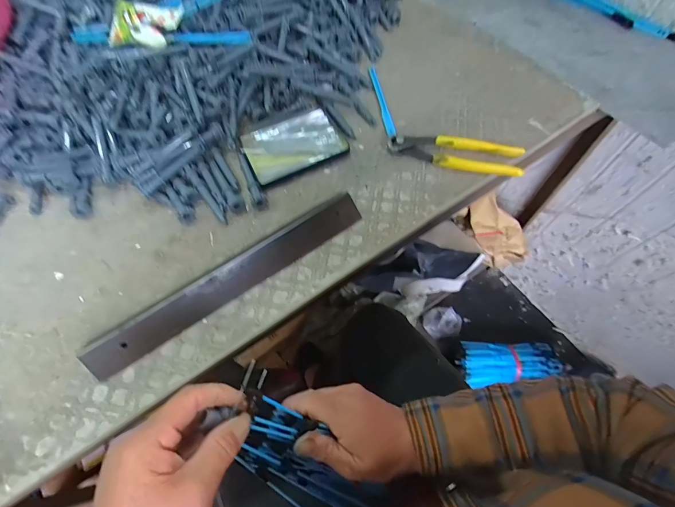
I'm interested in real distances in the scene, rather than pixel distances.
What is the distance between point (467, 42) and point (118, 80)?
1.770 ft

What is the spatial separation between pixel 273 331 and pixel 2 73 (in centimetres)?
78.5

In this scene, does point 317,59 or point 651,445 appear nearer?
point 651,445

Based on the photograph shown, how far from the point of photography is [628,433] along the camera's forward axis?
0.251 meters

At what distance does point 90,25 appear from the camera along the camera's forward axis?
0.511m

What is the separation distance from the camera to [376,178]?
43.1 centimetres

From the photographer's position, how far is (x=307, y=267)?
37.9 centimetres

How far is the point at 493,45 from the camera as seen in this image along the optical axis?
1.669 ft

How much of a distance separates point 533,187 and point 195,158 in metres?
0.787

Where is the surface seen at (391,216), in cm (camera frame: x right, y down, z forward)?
(6.3, -4.4, 40.2)

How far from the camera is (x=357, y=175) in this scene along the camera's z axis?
435 mm

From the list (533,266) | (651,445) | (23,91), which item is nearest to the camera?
(651,445)

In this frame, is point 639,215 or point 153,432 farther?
point 639,215

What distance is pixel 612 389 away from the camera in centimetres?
29.1

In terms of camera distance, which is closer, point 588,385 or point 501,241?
point 588,385

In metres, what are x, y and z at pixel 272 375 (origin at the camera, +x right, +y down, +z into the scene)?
(-0.198, 0.370, 1.033)

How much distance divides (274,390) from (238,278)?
2.531 feet

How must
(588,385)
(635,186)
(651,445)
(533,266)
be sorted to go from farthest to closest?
(533,266) → (635,186) → (588,385) → (651,445)

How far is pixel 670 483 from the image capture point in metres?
0.211

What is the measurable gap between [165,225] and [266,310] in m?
0.174

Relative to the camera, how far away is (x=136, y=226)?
0.416m

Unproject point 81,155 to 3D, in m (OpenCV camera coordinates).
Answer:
(-0.330, -0.126, 0.438)

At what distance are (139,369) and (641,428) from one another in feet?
1.410
